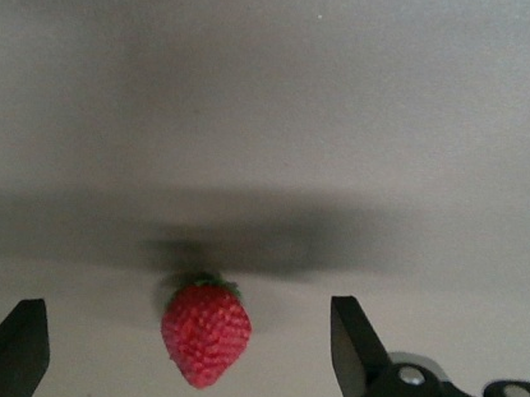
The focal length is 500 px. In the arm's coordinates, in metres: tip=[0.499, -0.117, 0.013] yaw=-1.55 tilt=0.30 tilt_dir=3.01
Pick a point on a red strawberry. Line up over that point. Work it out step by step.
Red strawberry: at (207, 324)
Spot straight below the gripper: (191, 297)
Error right in the picture ~ 0.006 m
Error up in the picture ~ -0.006 m
Picture right, in the arm's axes = (cos(yaw), sin(yaw)) = (cos(-1.55), sin(-1.55)) = (0.021, -1.000)
Picture up, in the arm's axes = (-sin(yaw), cos(yaw)) = (1.000, 0.021)
Move = error right * picture right + error up * picture up = 0.006 * (0.021, -1.000) + (-0.006) * (1.000, 0.021) = (-0.006, -0.006) m
New position = tip + move = (0.499, -0.117) + (-0.006, -0.006) = (0.493, -0.123) m
Distance to move = sqrt((-0.006)**2 + (-0.006)**2) = 0.008 m
Lined up before moving (within 0.02 m)? 0.008 < 0.02, so yes
